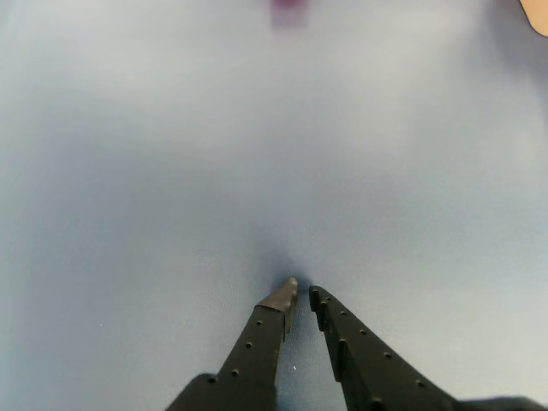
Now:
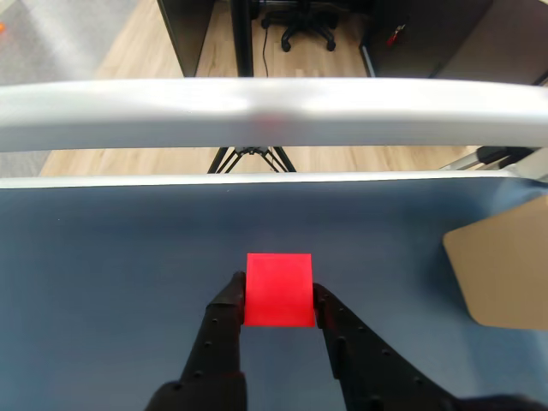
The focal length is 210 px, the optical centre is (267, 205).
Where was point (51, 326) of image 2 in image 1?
out of view
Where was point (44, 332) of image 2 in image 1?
out of view
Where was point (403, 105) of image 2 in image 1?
out of view
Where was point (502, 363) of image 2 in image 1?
out of view
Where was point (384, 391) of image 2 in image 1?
on the gripper
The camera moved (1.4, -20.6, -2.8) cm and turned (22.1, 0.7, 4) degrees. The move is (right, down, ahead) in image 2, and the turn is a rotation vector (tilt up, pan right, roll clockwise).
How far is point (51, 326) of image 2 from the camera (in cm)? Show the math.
Same point in image 1: out of view, so can't triangulate
Depth by eye ≈ 16.1 cm
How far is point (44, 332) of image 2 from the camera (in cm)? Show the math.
Same point in image 1: out of view, so can't triangulate
Depth by eye ≈ 16.0 cm
